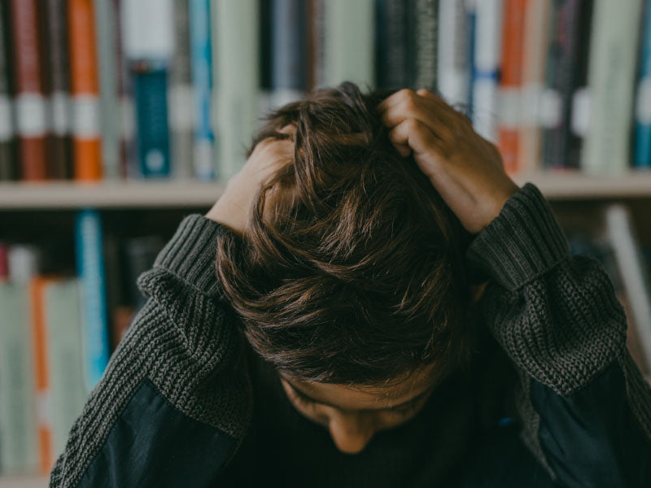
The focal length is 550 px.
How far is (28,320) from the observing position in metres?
0.85

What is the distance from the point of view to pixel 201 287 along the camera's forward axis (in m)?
0.52

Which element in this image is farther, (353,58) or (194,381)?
(353,58)

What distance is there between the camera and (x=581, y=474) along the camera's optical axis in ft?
1.75

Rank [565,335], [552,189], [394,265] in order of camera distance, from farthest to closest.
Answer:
[552,189], [565,335], [394,265]

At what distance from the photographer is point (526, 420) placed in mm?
599

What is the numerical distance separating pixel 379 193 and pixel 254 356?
30 centimetres

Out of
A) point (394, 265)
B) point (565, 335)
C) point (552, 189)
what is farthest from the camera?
point (552, 189)

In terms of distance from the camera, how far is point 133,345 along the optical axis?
530 millimetres

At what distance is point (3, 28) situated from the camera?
30.8 inches

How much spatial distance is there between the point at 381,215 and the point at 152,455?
0.31 meters

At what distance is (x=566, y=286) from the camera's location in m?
0.51

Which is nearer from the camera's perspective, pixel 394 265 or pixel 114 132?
pixel 394 265

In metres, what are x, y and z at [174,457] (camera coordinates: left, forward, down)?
(0.14, 0.53, 0.20)

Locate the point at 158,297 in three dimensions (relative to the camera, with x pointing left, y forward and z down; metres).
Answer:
(0.16, 0.52, 0.05)

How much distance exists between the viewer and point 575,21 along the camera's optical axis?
766 millimetres

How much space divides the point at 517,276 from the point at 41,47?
0.71m

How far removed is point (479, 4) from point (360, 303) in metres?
0.54

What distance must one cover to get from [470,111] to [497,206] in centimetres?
27

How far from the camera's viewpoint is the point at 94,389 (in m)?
0.55

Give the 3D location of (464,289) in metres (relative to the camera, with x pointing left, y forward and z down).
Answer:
(-0.13, 0.52, 0.04)

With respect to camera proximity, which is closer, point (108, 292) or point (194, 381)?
point (194, 381)

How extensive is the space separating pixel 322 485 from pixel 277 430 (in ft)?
0.28
